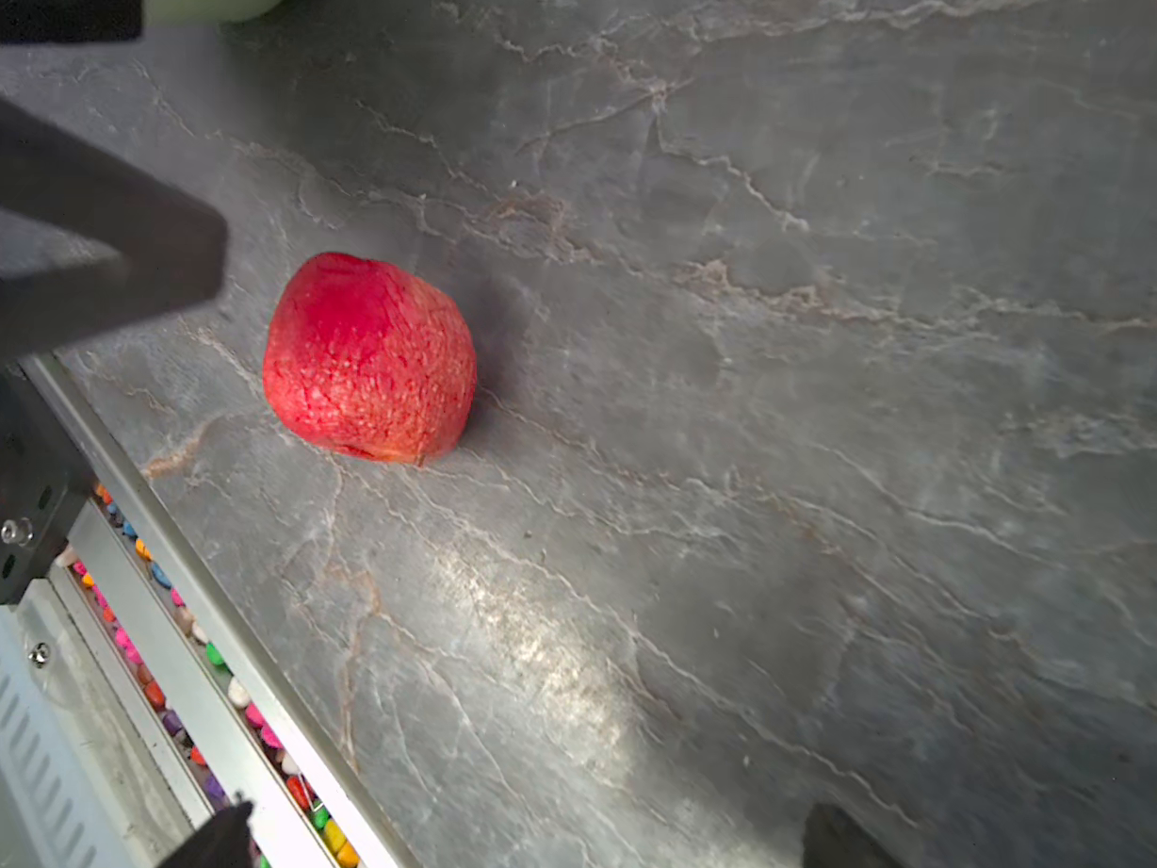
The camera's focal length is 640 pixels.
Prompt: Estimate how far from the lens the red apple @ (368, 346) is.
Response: 151 millimetres.

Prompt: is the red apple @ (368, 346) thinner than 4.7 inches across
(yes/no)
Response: Yes

